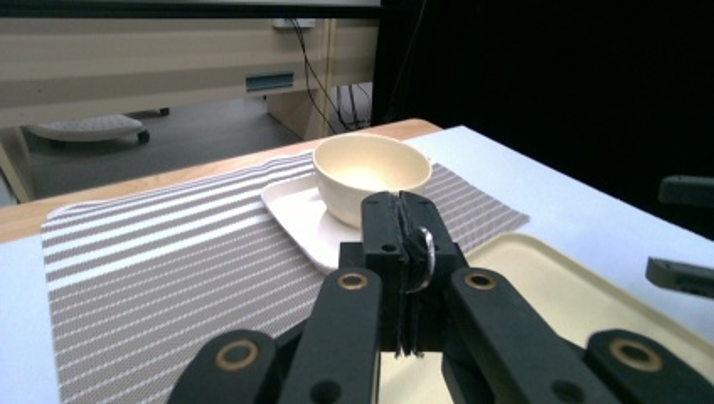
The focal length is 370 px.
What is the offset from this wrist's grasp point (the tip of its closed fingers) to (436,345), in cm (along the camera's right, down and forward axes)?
(0.9, 2.6, -2.9)

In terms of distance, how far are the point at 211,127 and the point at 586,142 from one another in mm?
1713

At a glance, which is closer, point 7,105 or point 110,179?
point 7,105

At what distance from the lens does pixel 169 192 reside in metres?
0.407

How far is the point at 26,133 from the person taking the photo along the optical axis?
5.427 feet

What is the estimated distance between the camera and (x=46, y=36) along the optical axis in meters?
1.024

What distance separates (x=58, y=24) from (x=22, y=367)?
1184mm

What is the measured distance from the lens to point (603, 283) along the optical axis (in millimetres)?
335

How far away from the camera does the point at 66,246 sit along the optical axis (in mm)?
319

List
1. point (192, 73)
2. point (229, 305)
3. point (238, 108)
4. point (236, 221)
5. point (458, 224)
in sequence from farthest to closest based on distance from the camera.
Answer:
point (238, 108) → point (192, 73) → point (458, 224) → point (236, 221) → point (229, 305)

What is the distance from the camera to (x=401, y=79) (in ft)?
4.733

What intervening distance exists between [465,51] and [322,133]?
76.6 cm

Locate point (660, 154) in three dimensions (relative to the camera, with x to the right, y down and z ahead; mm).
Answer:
(775, -122, 927)

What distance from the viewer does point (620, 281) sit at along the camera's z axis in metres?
0.356

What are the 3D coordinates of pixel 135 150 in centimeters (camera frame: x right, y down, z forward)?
(-102.4, -23.6, 167.0)

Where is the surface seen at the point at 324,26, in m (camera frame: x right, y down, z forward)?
(-0.139, -0.719, 1.489)

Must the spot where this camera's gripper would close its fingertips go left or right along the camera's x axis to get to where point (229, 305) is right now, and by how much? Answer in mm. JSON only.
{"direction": "left", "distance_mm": 110}

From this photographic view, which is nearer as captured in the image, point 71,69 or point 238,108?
point 71,69

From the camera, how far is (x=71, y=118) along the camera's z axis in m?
1.168

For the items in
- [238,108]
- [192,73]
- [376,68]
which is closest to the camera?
[192,73]

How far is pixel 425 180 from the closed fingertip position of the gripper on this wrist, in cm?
23.6

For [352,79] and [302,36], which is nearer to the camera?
[302,36]

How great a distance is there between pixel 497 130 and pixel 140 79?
1.235 meters

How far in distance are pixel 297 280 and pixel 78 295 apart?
0.548 ft

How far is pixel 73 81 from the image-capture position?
1117 millimetres

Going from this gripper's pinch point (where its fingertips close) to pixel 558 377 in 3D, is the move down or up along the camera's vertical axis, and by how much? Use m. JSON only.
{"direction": "down", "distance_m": 0.016}

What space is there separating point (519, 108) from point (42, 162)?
188.4cm
